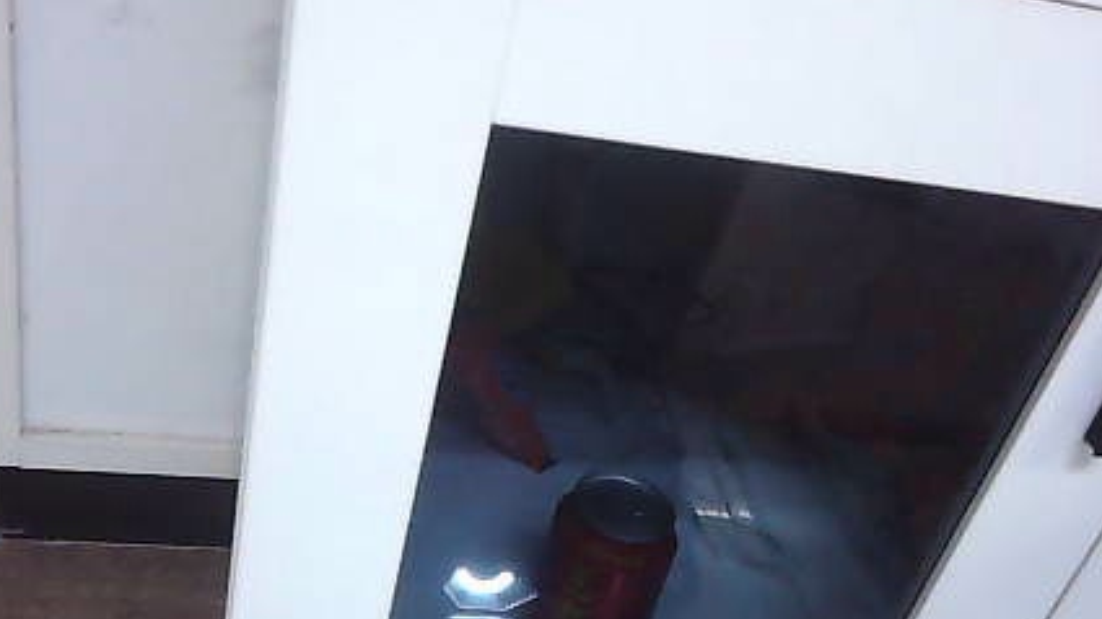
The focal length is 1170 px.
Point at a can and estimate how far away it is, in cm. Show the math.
Location: (610, 521)
Endpoints: (547, 569), (657, 599)
Apparent span = sqrt((657 - 547)^2 + (599 - 569)^2) = 114 px
Actual span ≈ 5.9 cm
Distance from the camera = focal length * actual span / apparent span = 1170 * 5.9 / 114 = 60.6 cm
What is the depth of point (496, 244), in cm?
46.7
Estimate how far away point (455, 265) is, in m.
0.44
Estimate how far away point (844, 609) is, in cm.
60.1
